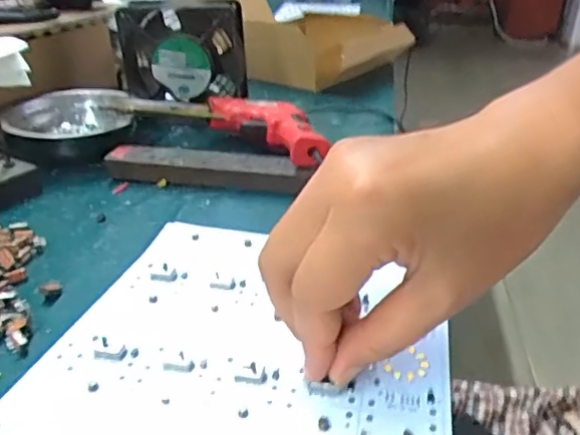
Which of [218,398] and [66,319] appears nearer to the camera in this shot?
[218,398]

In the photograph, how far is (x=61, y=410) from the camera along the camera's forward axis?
0.227 m

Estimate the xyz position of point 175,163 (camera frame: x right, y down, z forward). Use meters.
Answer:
(-0.094, -0.044, 0.475)

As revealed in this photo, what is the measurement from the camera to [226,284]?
0.297 m

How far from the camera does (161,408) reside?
0.745 feet

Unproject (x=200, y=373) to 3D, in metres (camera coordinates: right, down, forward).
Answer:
(-0.038, 0.066, 0.244)

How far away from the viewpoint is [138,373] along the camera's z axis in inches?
9.61

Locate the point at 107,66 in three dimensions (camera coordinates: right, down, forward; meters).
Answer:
(-0.216, -0.179, 0.685)

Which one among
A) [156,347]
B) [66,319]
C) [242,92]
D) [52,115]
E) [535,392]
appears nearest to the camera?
[156,347]

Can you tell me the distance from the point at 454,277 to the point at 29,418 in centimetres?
17.0

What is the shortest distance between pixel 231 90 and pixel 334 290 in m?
0.461

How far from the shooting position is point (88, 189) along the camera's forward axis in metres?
0.475

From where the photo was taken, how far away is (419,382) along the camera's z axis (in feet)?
0.785

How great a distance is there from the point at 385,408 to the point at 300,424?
3.5 centimetres

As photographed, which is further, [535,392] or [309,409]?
[535,392]

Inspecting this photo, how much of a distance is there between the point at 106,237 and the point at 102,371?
0.181 m

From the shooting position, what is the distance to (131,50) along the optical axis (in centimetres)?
58.0

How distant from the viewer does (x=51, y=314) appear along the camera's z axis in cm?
33.3

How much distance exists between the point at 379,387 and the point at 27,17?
513 mm

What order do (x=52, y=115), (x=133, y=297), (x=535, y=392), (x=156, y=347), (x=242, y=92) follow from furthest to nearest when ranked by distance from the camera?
(x=242, y=92)
(x=52, y=115)
(x=535, y=392)
(x=133, y=297)
(x=156, y=347)

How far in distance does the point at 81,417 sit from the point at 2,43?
0.410 m

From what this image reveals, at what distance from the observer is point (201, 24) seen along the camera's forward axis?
56.9cm

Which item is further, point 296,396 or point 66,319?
point 66,319
